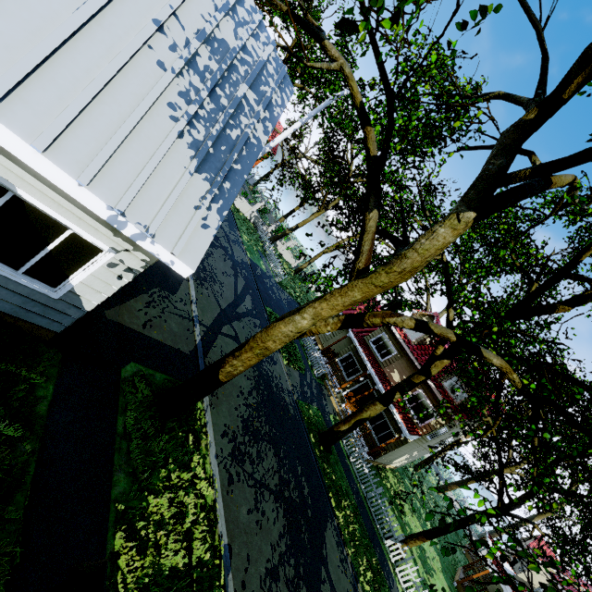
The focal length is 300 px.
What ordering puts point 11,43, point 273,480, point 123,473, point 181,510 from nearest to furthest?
1. point 11,43
2. point 123,473
3. point 181,510
4. point 273,480

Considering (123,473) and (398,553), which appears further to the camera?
(398,553)

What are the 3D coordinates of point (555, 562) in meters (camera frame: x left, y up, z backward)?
(-5.30, -5.46, -6.05)

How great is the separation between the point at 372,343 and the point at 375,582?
14.4 m

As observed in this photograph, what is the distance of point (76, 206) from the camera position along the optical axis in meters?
4.07

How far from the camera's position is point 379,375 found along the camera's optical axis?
67.5 feet

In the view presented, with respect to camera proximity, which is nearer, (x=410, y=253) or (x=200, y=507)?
(x=410, y=253)

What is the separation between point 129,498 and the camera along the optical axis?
531 cm

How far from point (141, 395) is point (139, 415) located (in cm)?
48

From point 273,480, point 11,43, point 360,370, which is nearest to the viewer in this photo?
point 11,43

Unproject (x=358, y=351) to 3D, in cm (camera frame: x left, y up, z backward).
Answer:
(-498, -446, -2359)

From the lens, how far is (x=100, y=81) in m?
3.52

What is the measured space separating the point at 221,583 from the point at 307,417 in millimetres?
9320

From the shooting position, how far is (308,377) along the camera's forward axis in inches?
741

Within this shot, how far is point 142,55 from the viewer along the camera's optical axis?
3.92 metres

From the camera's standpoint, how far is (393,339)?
2273 centimetres

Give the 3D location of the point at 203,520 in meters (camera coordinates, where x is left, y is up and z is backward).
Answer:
(2.03, -4.94, -6.52)

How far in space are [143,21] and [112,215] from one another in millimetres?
2599

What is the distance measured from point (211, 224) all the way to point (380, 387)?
17.6m

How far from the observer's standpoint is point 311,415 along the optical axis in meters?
15.6

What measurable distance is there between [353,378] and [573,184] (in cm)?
1832

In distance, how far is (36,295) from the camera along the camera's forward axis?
4.80 metres

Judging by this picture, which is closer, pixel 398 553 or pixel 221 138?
pixel 221 138
